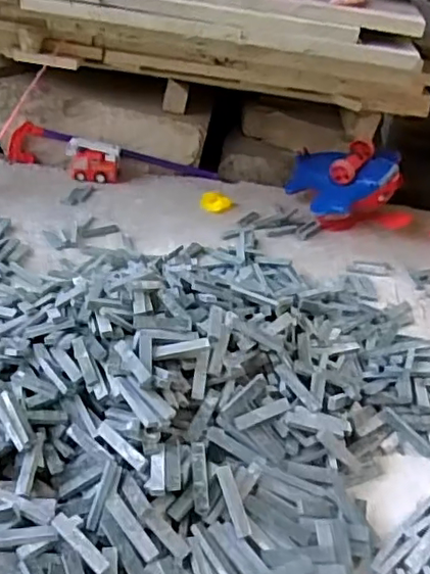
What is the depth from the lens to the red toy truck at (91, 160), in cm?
112.6
